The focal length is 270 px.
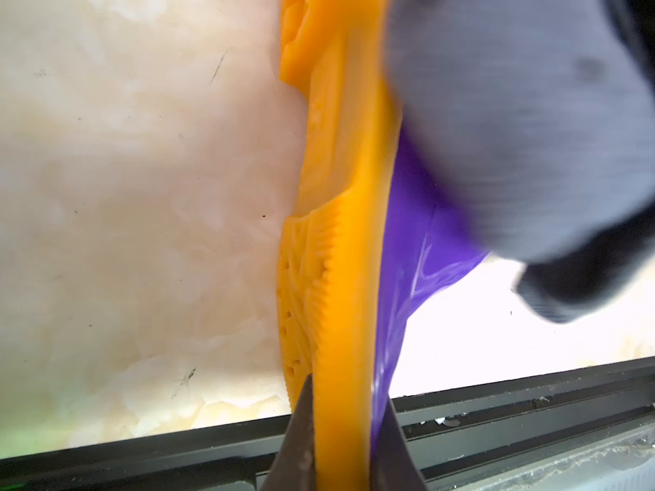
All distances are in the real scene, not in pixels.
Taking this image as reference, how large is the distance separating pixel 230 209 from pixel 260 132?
1.43 inches

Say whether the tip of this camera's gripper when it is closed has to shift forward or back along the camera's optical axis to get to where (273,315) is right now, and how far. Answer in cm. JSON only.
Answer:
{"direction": "forward", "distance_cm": 4.1}

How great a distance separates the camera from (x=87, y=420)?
0.118 meters

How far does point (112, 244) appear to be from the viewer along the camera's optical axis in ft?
0.377

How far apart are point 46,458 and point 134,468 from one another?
32mm

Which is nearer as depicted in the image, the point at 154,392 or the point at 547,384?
the point at 154,392

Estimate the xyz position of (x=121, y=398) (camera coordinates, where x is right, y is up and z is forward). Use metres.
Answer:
(-0.087, -0.061, 0.121)

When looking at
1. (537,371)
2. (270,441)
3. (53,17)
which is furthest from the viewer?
(537,371)

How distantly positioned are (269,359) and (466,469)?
0.527 ft

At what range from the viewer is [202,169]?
0.122 m

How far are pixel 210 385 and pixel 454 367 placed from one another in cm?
14.5

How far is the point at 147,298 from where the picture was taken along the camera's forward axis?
0.121 meters

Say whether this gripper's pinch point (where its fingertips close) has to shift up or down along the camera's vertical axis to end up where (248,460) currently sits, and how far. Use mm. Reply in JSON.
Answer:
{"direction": "down", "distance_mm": 50}

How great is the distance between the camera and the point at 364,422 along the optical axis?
64mm

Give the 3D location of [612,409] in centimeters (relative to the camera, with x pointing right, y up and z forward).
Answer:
(24.9, -13.5, 23.4)

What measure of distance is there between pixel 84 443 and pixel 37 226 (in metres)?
0.085

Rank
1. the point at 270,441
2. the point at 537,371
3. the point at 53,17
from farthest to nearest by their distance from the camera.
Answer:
the point at 537,371
the point at 270,441
the point at 53,17

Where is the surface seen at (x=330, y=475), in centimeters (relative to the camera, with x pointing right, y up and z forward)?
(0.1, -4.8, 6.3)

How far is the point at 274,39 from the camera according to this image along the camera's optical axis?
125 mm

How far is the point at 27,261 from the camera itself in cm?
10.7

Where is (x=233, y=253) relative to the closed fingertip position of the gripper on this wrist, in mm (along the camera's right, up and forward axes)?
(-47, 44, 33)

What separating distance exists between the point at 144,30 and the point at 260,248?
3.74 inches

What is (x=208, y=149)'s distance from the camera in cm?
12.2

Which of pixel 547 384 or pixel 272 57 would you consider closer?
pixel 272 57

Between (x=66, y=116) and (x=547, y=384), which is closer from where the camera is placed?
(x=66, y=116)

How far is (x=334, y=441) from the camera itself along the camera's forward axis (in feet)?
0.207

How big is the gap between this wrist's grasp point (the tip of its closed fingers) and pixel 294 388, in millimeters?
27
